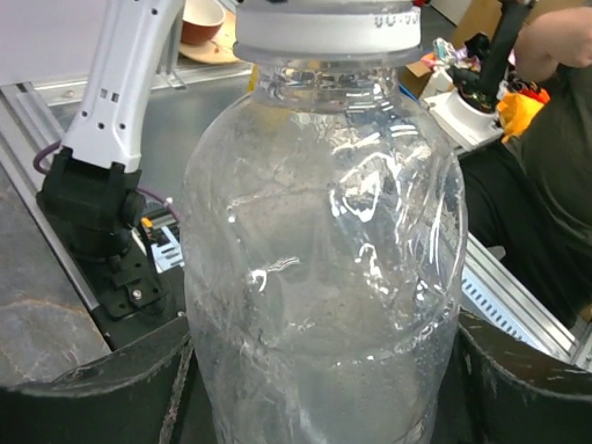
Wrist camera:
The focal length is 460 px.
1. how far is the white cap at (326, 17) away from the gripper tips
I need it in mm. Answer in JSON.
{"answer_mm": 91}
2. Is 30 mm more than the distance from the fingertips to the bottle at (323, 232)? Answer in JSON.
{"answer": false}
